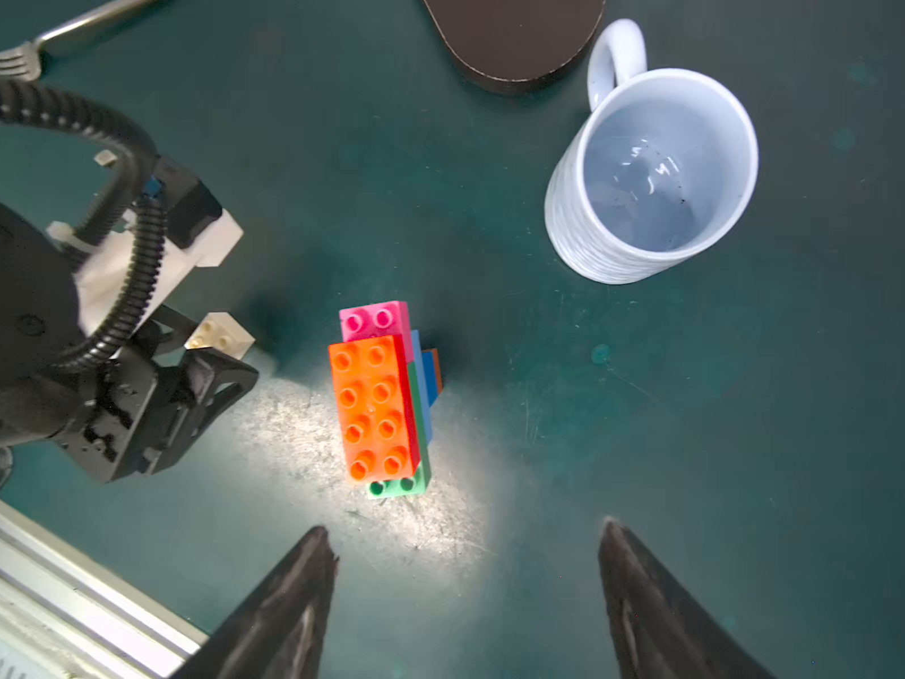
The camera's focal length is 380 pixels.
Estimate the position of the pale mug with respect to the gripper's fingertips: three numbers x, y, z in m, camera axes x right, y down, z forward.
[0.141, -0.148, 0.181]
